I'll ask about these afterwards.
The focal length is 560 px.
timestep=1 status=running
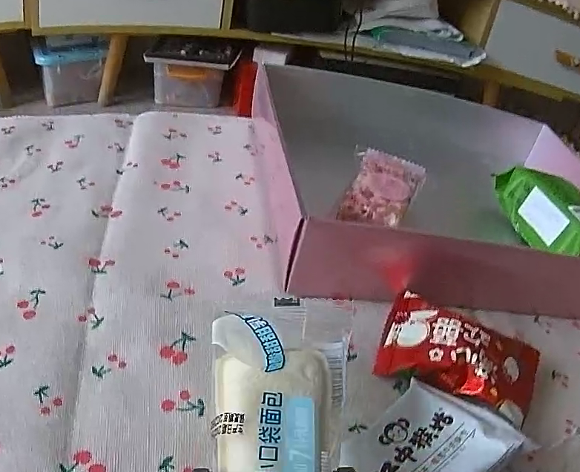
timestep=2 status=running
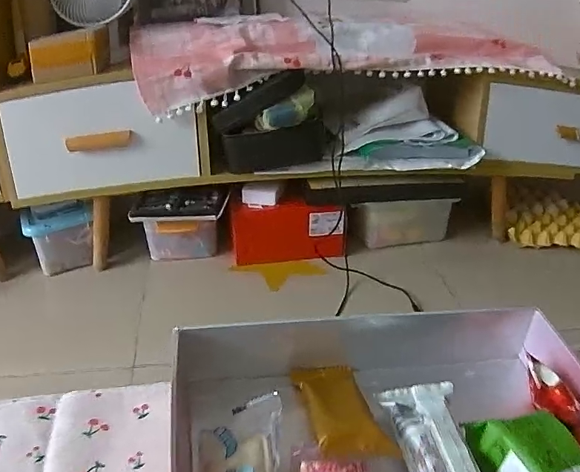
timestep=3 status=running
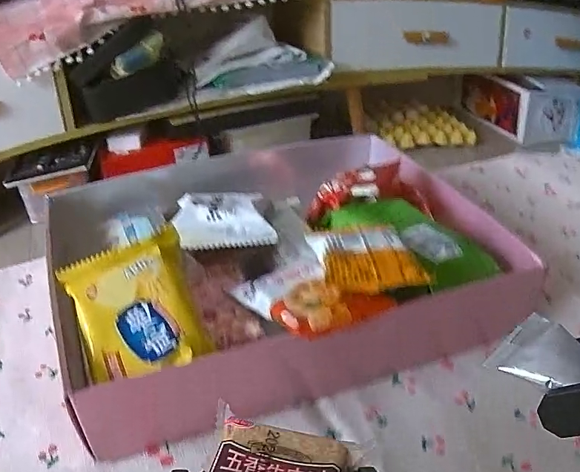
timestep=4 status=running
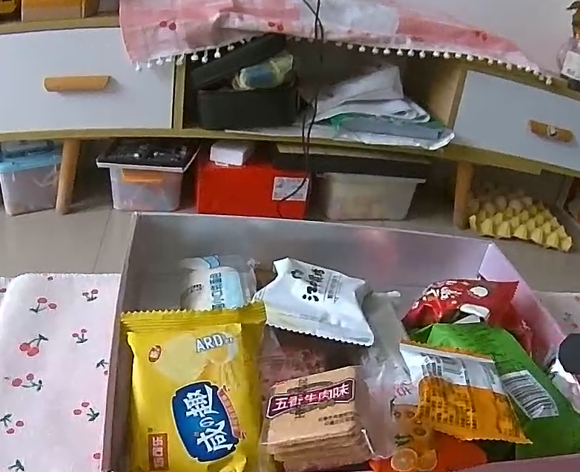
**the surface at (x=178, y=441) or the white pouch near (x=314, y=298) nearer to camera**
surface at (x=178, y=441)

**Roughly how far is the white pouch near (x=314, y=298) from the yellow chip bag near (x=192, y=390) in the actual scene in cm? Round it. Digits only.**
9

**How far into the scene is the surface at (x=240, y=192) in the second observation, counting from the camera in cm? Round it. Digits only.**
110

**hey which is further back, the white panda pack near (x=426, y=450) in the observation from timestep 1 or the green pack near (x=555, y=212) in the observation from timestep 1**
green pack

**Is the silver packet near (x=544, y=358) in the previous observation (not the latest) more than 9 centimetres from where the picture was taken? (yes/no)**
Yes

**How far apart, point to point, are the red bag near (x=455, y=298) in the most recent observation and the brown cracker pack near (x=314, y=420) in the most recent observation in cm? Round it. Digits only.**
14

